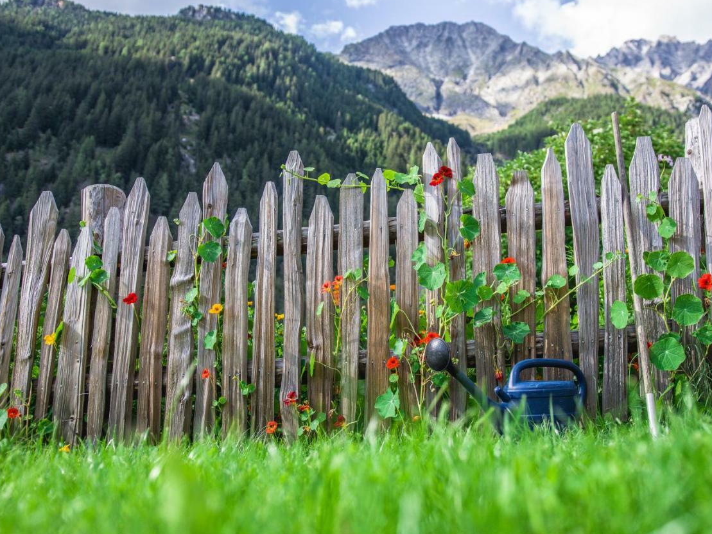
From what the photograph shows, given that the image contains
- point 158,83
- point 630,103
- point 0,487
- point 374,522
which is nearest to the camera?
point 374,522

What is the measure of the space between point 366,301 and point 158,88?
57.7 m

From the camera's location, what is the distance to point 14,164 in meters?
37.7

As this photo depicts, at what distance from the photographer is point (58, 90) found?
47523 mm

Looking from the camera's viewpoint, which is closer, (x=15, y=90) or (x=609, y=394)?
(x=609, y=394)

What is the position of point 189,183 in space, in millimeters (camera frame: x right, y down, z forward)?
(-12098, -6043, 38087)

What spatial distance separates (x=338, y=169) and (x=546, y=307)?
1814 inches

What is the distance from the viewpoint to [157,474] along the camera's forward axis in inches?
38.0

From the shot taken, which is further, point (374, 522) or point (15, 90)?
point (15, 90)

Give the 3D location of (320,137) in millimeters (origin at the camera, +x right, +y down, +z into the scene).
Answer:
(-3722, -13566, 54180)

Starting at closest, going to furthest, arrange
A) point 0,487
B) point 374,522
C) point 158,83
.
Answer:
point 374,522, point 0,487, point 158,83

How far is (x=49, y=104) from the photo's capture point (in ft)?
150

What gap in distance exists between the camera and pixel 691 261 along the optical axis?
214 cm

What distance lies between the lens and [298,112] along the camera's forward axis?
65146 millimetres

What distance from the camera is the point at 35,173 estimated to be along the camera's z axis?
1440 inches

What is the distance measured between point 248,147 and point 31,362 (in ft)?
147

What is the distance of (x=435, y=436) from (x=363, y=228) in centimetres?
151

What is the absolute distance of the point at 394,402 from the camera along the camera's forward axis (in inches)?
91.4

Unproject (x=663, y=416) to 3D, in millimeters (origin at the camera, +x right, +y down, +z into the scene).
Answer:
(1227, 598, 2024)

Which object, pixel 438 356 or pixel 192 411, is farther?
pixel 192 411

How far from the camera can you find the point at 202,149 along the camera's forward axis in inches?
1928

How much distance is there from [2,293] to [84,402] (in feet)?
3.03

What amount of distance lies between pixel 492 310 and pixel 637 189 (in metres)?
0.87
